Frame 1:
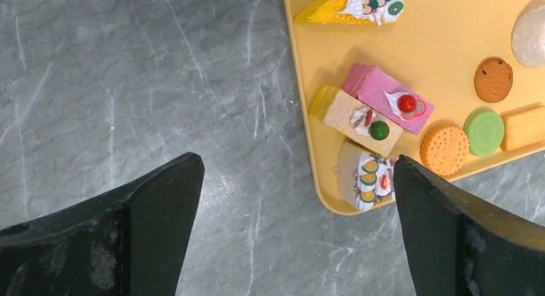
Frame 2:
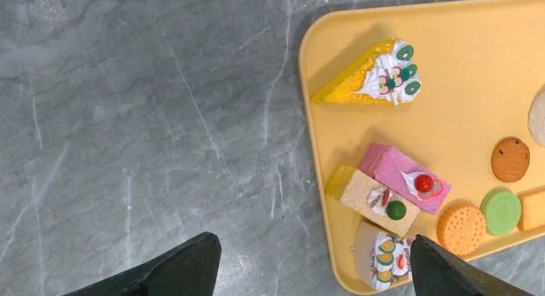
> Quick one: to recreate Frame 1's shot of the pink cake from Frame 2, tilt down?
yes
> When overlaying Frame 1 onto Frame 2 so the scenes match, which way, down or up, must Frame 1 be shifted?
down
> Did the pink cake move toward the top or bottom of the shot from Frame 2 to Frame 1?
top
